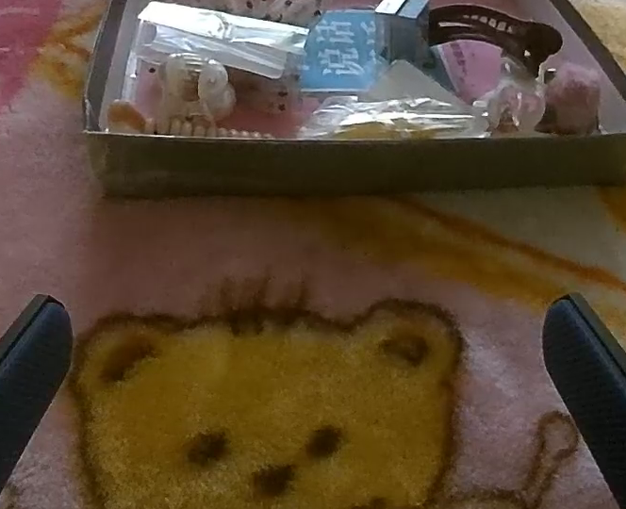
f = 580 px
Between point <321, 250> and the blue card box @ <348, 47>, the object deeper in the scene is the blue card box @ <348, 47>.
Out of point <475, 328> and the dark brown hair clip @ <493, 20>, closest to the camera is point <475, 328>.
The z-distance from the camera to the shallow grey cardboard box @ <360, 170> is 0.262 m.
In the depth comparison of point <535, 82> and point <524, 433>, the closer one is point <524, 433>.
